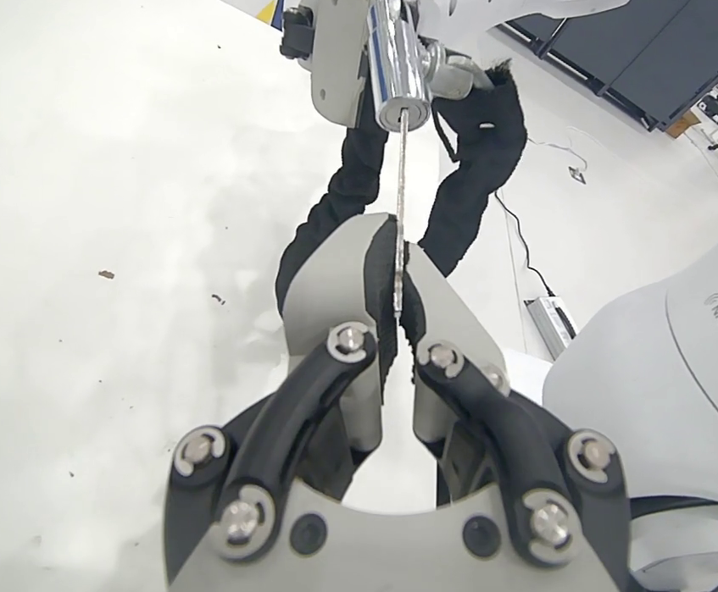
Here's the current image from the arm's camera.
Work out how far the spot at pixel (89, 586) is from the camera's viewpoint.
A) 228 mm B) 2321 mm C) 1071 mm D) 494 mm

A) 228 mm

If I'm looking through this camera, how far away is the spot at pixel (26, 459)?
A) 1125 mm B) 407 mm C) 677 mm D) 245 mm

D) 245 mm

Please compute the straight-line distance between the spot at pixel (26, 459) and the spot at pixel (140, 94).
A) 367 mm B) 213 mm

A) 367 mm

What is the distance between the camera and the spot at pixel (609, 355)?
A) 1279 mm B) 678 mm C) 359 mm D) 2413 mm

C) 359 mm

Tell me the distance between the camera and the spot at pixel (138, 517).
A) 252 mm B) 116 mm C) 551 mm

A) 252 mm

